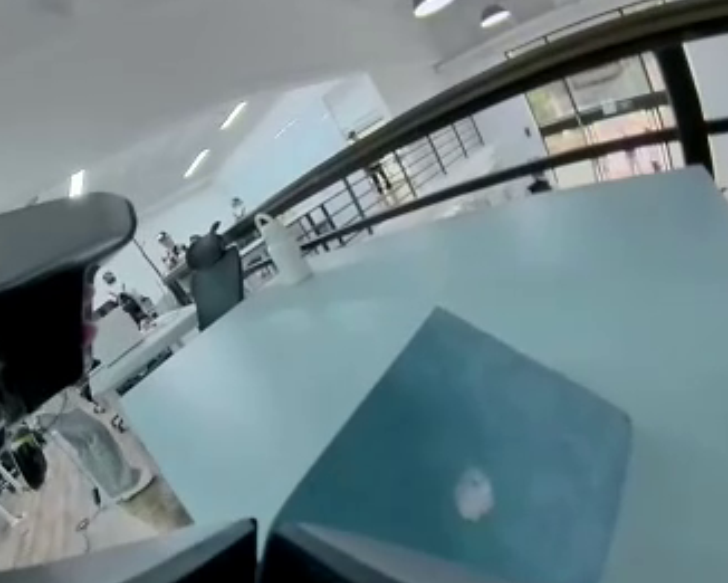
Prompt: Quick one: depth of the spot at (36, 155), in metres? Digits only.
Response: 1.731

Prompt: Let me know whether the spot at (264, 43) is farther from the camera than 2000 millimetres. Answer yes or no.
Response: Yes.

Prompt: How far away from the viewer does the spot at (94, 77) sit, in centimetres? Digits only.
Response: 209.6

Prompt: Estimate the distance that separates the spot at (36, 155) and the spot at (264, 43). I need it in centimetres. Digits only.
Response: 281.0

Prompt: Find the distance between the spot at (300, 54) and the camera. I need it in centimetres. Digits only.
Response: 384.2

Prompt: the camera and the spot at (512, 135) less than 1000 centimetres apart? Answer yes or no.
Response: Yes.

